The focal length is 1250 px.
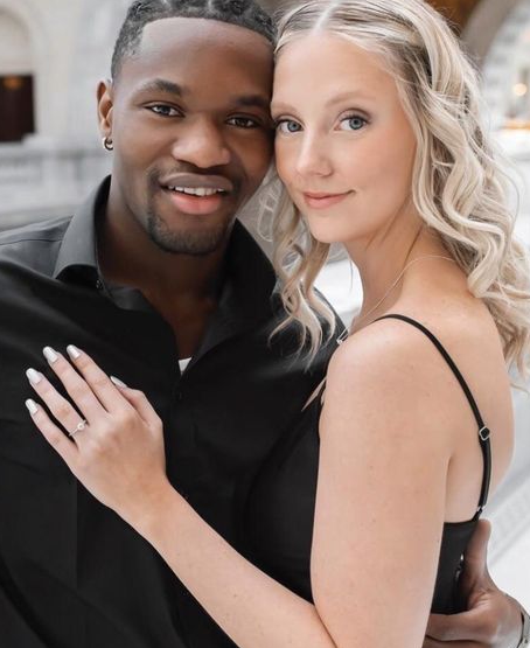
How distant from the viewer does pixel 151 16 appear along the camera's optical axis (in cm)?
176

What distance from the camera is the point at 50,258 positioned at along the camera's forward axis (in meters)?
1.76

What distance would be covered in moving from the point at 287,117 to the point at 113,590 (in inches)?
27.6

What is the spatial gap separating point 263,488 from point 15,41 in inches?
700

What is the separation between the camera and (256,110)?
174 cm

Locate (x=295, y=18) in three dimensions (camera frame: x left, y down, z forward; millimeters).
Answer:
(-42, -418, 1728)

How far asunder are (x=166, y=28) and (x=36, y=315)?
43 cm

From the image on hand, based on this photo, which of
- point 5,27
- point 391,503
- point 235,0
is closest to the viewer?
point 391,503

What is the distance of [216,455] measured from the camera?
1.76 metres

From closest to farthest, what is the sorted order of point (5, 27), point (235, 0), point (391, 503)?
point (391, 503), point (235, 0), point (5, 27)

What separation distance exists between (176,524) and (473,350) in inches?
17.2

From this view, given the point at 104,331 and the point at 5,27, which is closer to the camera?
the point at 104,331

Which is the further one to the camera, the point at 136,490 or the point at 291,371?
the point at 291,371

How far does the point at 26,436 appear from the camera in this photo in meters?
1.73

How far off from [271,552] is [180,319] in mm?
378

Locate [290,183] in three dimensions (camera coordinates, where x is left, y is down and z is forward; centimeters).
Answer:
(-3, -19, 171)

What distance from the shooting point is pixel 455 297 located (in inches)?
65.7

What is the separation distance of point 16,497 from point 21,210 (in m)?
13.8

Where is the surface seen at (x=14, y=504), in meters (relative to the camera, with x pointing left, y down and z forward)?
(0.35, 0.26, 1.74)

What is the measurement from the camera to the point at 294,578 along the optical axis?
1714 mm

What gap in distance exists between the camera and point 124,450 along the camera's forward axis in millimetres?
1581

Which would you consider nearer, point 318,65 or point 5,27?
point 318,65

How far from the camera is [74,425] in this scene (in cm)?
160
